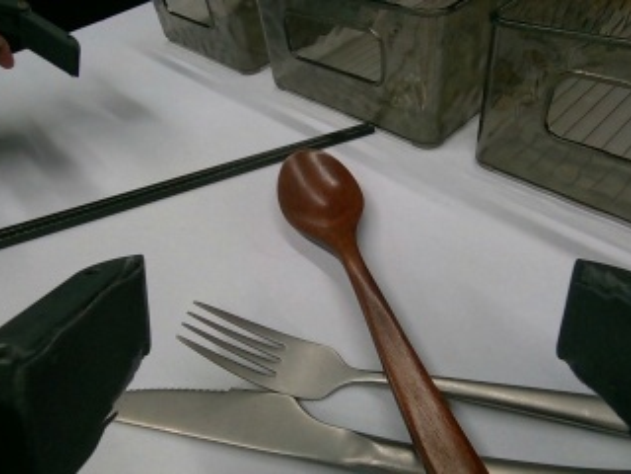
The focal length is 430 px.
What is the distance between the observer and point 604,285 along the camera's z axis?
0.246 feet

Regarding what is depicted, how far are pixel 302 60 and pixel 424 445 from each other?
0.791 ft

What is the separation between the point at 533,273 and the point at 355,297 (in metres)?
0.074

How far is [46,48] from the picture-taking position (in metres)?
0.275

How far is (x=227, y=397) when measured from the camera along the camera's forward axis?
0.525 ft

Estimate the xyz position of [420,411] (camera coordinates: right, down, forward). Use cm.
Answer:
(3.3, 5.6, 13.7)

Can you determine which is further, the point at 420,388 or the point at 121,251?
the point at 121,251

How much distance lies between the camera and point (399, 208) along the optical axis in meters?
0.218

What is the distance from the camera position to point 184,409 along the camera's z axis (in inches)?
6.29

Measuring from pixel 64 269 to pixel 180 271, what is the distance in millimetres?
69

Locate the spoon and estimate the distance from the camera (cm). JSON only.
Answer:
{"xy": [326, 208], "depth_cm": 20.1}

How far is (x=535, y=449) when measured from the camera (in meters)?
0.134

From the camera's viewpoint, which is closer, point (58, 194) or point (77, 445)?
point (77, 445)

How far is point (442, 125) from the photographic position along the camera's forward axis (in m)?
0.241

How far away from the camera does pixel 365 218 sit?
21.7cm

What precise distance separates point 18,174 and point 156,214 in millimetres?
136

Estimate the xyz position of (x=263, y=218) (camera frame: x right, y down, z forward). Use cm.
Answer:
(-2.8, -1.0, 22.9)

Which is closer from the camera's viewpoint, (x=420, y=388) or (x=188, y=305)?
(x=420, y=388)
